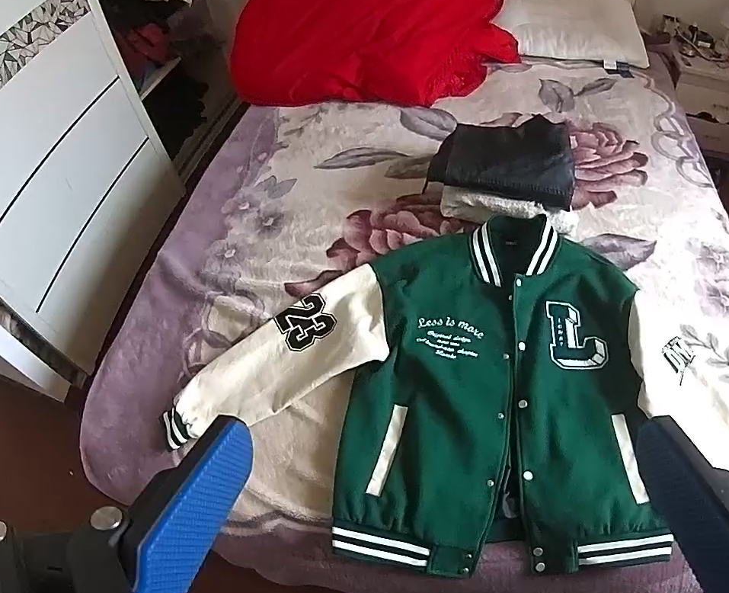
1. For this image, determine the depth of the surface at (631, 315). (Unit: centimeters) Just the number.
92.5
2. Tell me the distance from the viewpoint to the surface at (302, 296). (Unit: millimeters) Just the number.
1162
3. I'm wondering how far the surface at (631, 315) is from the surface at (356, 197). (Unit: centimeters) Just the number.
81.5
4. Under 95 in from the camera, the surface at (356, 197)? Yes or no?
yes
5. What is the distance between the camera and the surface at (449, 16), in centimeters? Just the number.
153.6
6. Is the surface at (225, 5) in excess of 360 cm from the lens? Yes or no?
no
